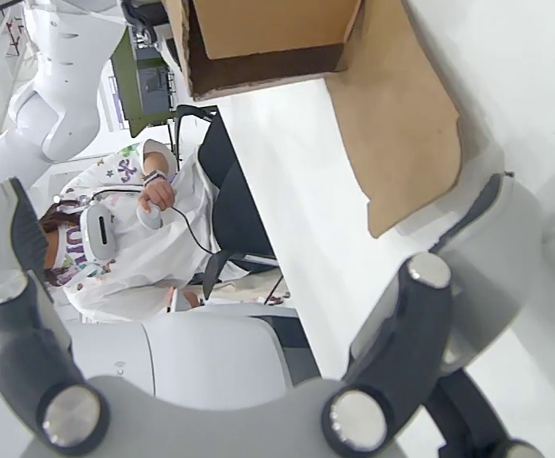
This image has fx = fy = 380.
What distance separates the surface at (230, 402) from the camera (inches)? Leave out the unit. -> 20.3
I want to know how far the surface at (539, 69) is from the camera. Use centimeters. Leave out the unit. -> 9.5
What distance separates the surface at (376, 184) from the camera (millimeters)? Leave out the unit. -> 176
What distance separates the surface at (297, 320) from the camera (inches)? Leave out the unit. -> 27.3
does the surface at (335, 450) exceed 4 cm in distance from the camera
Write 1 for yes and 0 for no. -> 1
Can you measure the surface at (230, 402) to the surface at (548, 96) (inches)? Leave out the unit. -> 19.8
